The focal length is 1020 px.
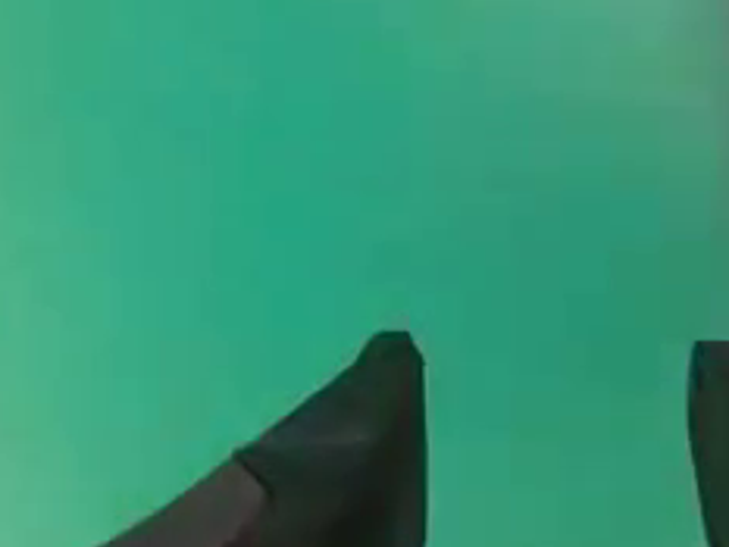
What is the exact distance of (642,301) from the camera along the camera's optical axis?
216mm

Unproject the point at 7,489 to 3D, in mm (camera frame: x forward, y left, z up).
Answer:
(260, 86, -52)

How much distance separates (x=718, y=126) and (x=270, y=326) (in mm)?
110

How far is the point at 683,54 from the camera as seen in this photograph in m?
0.209

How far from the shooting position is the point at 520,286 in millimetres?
223

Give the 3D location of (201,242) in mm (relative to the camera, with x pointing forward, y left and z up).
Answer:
(241, 37, 8)

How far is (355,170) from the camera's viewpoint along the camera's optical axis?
23.0 centimetres

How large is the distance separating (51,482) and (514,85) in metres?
0.146

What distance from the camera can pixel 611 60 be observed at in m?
0.213

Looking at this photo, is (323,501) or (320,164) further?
(320,164)

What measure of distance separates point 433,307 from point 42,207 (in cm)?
9.8

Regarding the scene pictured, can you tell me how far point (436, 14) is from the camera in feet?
0.730

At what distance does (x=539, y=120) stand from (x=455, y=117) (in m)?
0.019

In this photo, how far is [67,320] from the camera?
0.827 feet

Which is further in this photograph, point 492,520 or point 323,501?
point 492,520

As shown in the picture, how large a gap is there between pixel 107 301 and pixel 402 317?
7.1 centimetres

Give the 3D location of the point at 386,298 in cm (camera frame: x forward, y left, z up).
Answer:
(23.1, -0.5, -0.5)

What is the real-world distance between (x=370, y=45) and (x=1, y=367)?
119mm

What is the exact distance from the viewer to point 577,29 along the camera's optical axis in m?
0.215

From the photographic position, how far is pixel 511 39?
0.717 ft

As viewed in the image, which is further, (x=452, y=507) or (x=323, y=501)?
(x=452, y=507)
